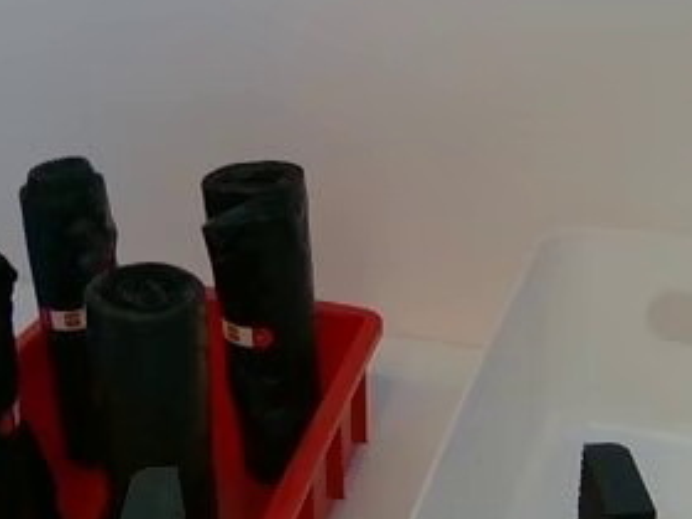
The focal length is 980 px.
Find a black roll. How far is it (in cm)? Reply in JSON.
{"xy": [255, 201], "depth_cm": 42.8}
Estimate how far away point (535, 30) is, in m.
0.533
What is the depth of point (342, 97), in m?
0.579
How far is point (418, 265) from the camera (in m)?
0.609
